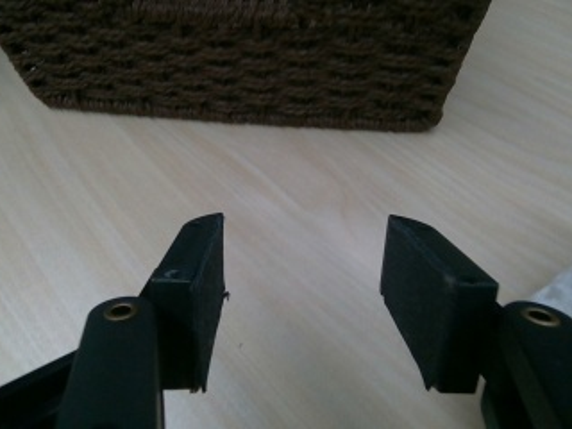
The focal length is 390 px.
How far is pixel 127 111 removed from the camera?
0.24m

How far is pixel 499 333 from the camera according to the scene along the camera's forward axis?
0.07 meters

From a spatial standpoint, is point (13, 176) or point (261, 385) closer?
point (261, 385)

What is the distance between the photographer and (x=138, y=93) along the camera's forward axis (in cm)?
23.0

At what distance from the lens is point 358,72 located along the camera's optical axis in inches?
8.45

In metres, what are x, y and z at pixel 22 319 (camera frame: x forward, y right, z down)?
(0.175, -0.124, 0.049)

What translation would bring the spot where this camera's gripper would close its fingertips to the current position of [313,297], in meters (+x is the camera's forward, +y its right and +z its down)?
(0.072, 0.010, 0.033)

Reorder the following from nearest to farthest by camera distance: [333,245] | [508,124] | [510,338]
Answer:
[510,338]
[333,245]
[508,124]

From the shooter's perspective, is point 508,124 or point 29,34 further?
point 508,124

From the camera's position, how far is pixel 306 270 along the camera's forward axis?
19.3cm

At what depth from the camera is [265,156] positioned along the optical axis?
23.2cm

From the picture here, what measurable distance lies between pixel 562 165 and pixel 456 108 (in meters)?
0.07

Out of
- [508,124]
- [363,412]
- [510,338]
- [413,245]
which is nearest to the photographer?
[510,338]

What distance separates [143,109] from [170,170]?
4.8 centimetres

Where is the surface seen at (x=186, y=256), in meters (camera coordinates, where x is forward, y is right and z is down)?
(0.079, -0.020, 0.009)

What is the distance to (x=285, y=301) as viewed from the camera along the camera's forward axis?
18.4cm

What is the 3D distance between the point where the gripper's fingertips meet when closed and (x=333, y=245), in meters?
0.09

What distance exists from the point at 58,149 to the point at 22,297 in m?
0.10

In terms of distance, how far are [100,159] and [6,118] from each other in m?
0.08

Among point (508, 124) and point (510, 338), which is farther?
point (508, 124)

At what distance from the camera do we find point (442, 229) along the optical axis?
0.21 m

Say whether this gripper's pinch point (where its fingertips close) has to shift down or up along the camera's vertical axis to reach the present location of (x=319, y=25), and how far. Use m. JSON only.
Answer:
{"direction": "up", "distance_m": 0.102}

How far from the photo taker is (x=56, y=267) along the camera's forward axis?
0.623 ft

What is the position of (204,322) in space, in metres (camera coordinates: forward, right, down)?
(0.077, -0.016, 0.022)

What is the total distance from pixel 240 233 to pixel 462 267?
0.14 metres

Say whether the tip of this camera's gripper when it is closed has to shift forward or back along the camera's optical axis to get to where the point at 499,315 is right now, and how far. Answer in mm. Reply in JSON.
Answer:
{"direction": "back", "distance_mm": 42}

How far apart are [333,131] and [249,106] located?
5.4 cm
